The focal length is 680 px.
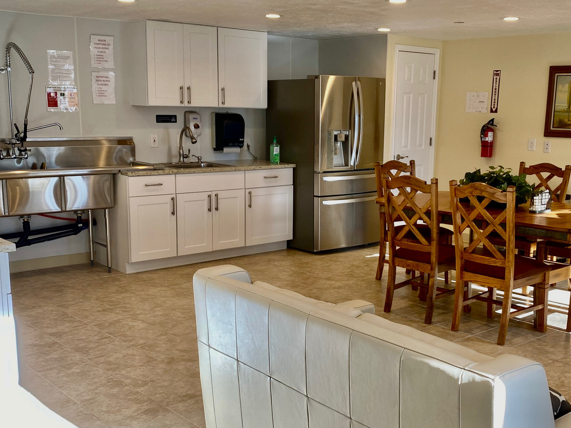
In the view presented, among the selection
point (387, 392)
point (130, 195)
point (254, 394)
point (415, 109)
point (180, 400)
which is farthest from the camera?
point (415, 109)

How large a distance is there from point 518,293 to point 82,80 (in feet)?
13.3

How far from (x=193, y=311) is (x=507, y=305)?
6.99 ft

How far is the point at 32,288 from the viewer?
213 inches

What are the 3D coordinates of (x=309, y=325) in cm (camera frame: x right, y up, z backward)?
(7, -31, -190)

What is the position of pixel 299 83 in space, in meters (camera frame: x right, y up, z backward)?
(0.14, 1.26, -6.66)

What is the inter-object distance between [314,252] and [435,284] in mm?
2093

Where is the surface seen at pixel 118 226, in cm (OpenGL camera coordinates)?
(-141, -11, -589)

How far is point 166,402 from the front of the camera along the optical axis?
334 cm

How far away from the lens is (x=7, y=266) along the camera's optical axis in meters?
2.85

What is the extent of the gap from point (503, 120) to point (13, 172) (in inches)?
181

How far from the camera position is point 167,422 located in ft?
10.2

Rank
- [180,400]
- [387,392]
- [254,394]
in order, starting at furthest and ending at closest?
[180,400] → [254,394] → [387,392]

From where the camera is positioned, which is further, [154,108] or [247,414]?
[154,108]

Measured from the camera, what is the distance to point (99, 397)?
3401 mm

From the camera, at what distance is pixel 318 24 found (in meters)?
6.14

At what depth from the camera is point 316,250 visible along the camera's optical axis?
6700mm

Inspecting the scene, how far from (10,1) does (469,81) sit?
4415 millimetres

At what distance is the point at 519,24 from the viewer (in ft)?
18.9

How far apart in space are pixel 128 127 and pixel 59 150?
0.68m

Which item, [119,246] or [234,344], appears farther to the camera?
[119,246]

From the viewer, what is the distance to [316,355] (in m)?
1.88

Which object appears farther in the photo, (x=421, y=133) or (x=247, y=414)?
(x=421, y=133)
